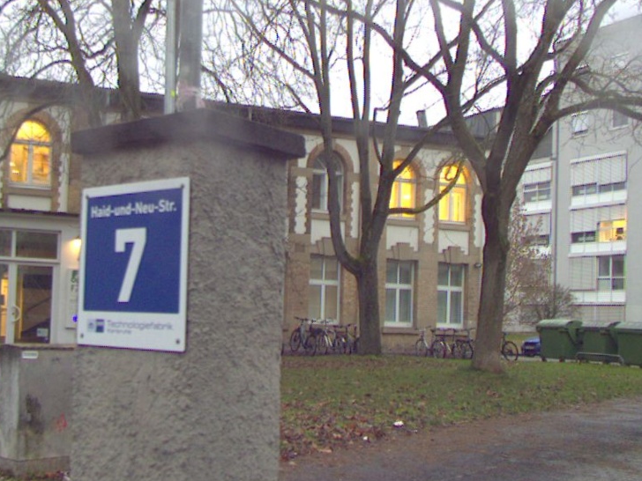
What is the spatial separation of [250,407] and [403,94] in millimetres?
13133

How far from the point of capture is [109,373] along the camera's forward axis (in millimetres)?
15187

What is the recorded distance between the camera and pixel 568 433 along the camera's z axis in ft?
32.4

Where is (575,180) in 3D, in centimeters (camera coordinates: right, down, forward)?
(1670, -377, 6129)

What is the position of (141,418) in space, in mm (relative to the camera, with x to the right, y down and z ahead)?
(-1892, 1813, 9025)

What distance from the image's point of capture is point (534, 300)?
5668cm

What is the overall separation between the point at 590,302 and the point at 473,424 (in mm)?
51261

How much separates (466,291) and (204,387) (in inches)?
819

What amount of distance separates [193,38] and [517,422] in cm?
882

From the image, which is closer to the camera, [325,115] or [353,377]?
[353,377]

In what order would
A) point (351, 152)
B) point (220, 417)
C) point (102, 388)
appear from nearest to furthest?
point (220, 417)
point (102, 388)
point (351, 152)

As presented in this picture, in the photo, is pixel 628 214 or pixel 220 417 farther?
pixel 628 214

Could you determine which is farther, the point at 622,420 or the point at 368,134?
the point at 368,134

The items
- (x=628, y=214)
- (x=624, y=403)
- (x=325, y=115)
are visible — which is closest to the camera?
(x=624, y=403)

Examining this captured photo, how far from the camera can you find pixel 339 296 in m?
30.0

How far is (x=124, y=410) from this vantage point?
974 centimetres

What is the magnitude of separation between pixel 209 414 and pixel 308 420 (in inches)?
43.8

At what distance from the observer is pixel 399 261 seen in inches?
1232

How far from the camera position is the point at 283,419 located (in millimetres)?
9616

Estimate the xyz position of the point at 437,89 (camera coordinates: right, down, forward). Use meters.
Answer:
(1.72, -2.19, 13.70)

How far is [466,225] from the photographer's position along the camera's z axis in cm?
3215

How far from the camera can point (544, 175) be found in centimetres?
6351

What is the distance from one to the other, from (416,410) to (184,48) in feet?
29.1
